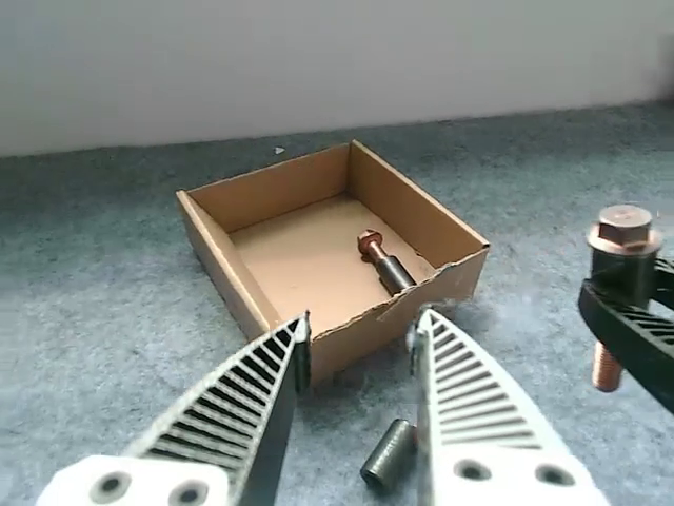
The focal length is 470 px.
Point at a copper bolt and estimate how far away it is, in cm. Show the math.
Location: (371, 239)
Edges: (367, 230), (375, 262)
Apparent size = √((375 - 367)² + (262 - 230)²) = 33 px
Physical size ≈ 2.5 cm
Depth = focal length · physical size / apparent size = 470 · 2.5 / 33 = 35.6 cm
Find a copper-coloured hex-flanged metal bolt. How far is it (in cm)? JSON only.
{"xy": [623, 241], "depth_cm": 14.5}
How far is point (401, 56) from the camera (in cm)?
47.2
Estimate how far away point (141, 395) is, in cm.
27.7
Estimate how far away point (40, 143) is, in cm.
45.7
